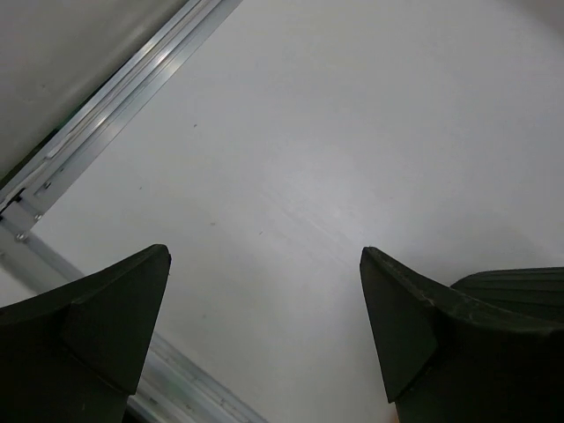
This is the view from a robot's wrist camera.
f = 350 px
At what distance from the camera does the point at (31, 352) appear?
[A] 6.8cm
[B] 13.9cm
[A]
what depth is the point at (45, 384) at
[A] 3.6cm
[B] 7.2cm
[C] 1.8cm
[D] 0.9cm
[B]
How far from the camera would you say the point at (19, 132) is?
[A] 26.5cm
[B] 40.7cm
[B]
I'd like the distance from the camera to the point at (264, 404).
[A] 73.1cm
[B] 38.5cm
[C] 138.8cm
[B]
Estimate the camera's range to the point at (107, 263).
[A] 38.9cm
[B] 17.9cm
[A]
